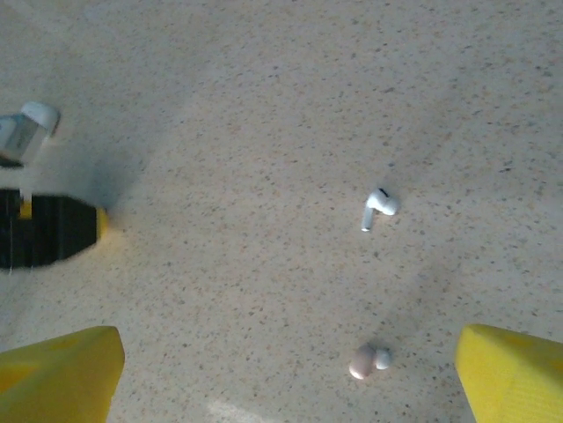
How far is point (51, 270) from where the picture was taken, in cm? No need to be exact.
About 39 cm
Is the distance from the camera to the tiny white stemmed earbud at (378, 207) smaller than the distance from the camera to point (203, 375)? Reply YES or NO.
YES
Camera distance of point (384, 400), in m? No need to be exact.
About 0.23 m
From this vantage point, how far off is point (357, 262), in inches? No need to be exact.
About 10 in
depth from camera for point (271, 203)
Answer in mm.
About 291 mm
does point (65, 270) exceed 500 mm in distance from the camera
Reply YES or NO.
NO
